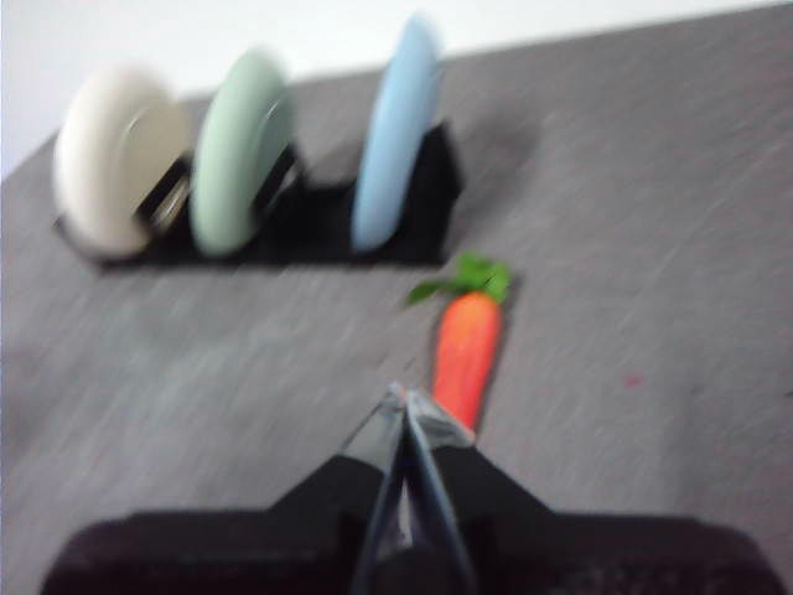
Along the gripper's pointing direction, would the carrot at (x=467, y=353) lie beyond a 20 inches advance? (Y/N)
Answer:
N.
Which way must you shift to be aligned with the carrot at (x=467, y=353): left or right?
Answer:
Right.
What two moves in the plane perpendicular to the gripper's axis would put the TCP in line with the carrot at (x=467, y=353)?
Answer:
Right: 1.7 inches; down: 4.1 inches.
